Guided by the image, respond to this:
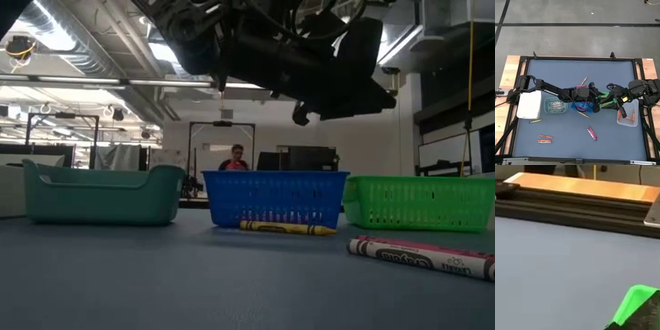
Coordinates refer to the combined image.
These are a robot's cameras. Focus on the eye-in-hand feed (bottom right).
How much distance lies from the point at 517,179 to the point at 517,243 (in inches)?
8.59

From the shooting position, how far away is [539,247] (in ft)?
1.328

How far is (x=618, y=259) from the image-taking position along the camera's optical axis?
0.364 metres

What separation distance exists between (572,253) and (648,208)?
136mm

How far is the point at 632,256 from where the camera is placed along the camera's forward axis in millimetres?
366

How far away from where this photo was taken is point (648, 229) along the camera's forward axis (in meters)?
0.391

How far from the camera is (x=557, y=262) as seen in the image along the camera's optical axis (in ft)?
1.228

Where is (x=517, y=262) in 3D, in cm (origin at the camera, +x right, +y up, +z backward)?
(-6.8, -1.9, -38.4)

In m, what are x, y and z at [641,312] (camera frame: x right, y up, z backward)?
(0.017, -0.018, -0.078)

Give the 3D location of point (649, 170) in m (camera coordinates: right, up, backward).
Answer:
(0.688, 0.751, -2.745)

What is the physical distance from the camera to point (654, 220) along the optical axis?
39.3 cm

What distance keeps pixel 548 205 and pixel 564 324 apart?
235mm

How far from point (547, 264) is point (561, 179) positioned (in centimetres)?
25.9

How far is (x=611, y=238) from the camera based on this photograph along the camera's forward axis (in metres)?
0.404

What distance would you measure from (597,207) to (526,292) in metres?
0.179

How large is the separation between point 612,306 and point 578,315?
0.035 m

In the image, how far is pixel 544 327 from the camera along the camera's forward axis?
11.53 inches

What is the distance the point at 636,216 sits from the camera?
16.31 inches
